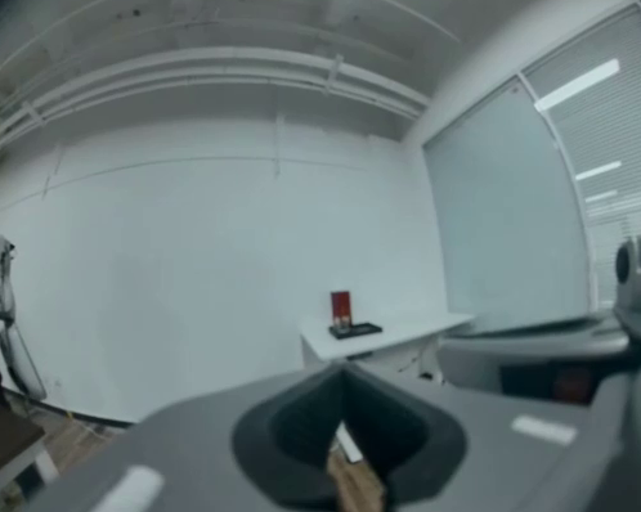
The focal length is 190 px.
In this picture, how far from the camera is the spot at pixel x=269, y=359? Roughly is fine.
50in
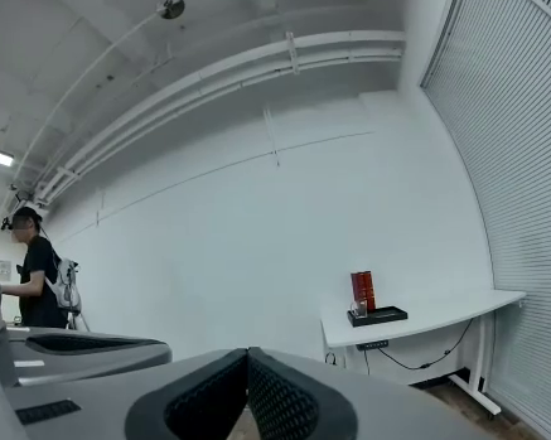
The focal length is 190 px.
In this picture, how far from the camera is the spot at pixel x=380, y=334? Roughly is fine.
27in
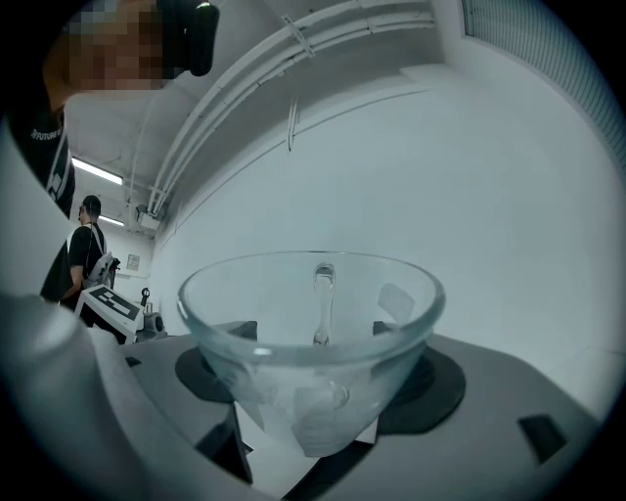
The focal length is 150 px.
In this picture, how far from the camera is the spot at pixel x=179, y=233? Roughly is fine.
67in
